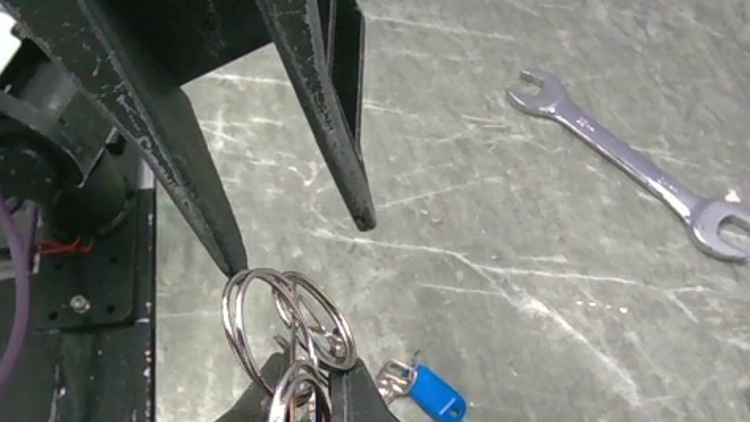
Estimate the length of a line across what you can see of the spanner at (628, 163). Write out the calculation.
Real size ≈ 18.0 cm
Edges: (529, 94), (720, 227)
Size in the image = √((720 - 529)² + (227 - 94)²) = 233 px
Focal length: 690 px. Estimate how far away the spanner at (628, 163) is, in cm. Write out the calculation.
Depth = focal length × real size / size in the image = 690 × 18.0 / 233 = 53.3 cm
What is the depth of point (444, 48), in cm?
60.1
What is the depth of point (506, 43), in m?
0.60
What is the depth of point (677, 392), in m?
0.44
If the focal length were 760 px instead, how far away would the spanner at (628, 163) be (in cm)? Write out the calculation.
Depth = focal length × real size / size in the image = 760 × 18.0 / 233 = 58.7 cm
